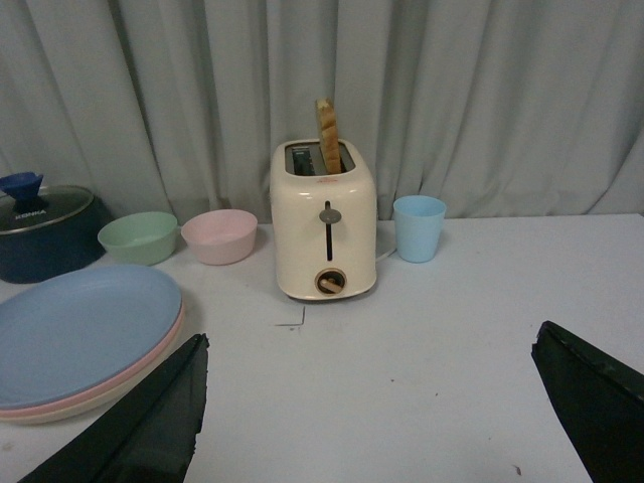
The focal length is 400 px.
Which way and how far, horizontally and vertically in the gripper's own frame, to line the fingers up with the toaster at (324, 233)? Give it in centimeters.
Left by 0.7 centimeters and down by 15.2 centimeters.
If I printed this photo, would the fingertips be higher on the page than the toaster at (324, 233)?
No.
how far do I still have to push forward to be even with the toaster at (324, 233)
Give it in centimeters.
Approx. 33.6 centimeters.
